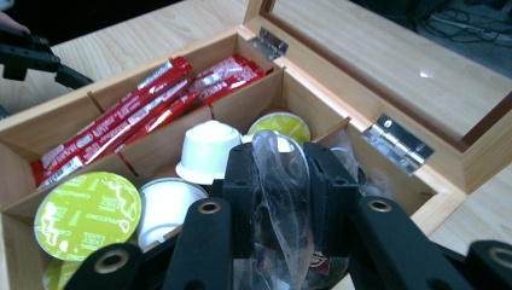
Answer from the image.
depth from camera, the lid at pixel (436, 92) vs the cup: farther
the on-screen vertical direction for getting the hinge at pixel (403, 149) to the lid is up
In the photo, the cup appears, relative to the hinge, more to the left.
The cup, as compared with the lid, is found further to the left in the image.
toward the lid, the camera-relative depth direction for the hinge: farther
